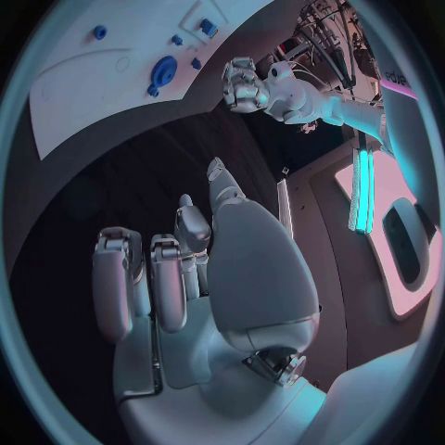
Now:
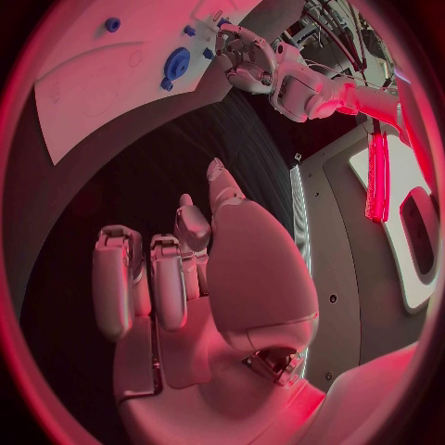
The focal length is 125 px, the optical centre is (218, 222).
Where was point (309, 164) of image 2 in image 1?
[296, 178]
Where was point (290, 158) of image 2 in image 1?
[278, 171]
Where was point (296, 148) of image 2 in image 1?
[283, 162]
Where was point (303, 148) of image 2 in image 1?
[291, 163]
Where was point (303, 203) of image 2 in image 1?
[289, 215]
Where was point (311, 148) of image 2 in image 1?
[298, 163]
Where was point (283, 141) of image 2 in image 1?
[271, 154]
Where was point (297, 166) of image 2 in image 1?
[284, 180]
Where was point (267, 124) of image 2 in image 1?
[256, 137]
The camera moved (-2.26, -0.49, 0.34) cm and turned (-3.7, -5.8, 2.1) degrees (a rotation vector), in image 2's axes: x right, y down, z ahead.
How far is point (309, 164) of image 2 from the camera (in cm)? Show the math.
Match in image 1: (296, 178)
Lens distortion: too large to triangulate
Depth by eye ≈ 228.3 cm
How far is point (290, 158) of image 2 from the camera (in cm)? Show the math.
Match in image 1: (278, 171)
Lens distortion: too large to triangulate
Depth by eye ≈ 261.5 cm
